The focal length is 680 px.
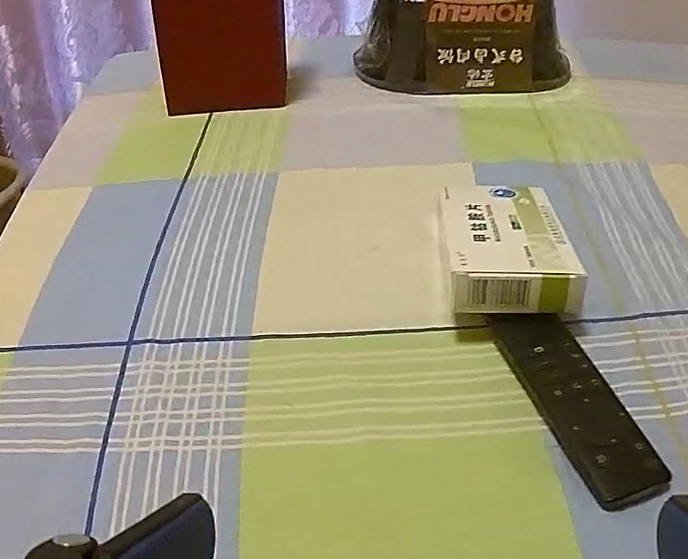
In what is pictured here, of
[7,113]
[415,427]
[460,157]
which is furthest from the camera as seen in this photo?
[7,113]

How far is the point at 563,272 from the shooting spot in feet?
1.11

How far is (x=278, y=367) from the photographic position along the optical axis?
0.36m

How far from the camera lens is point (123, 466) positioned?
0.31 m

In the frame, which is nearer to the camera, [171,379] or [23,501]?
[23,501]

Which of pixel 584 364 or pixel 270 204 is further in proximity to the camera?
pixel 270 204

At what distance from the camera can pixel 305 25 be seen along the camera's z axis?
5.049 feet

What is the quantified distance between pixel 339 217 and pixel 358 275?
6.3cm

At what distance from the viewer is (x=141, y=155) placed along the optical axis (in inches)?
21.09

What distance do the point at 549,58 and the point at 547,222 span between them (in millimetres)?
284

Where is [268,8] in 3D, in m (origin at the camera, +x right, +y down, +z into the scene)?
(-0.067, -0.224, 0.530)

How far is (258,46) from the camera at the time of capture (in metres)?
0.55

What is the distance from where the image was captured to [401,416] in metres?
0.33

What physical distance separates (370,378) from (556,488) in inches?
4.37

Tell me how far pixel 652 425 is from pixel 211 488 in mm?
218

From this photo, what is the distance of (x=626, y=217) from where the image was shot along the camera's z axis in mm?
448

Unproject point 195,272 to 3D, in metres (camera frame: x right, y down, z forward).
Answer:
(-0.093, -0.005, 0.419)

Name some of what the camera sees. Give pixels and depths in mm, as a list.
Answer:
- checked tablecloth (363, 483): 297 mm
- dark red box (222, 15): 526 mm
- black remote control (581, 415): 302 mm
- dark brown bowl-shaped package (463, 37): 576 mm
- white-and-green medicine box (513, 251): 358 mm
